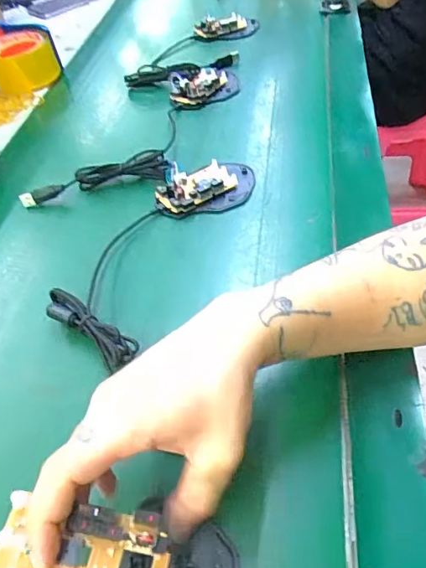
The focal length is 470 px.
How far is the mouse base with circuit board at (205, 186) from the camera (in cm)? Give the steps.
Endpoints: (154, 194), (256, 182)
Physical size ≈ 10.8 cm
Size in the image = √((256 − 154)² + (194 − 182)²) = 103 px
Distance = focal length × physical size ÷ size in the image = 470 × 10.8 ÷ 103 = 49.3 cm
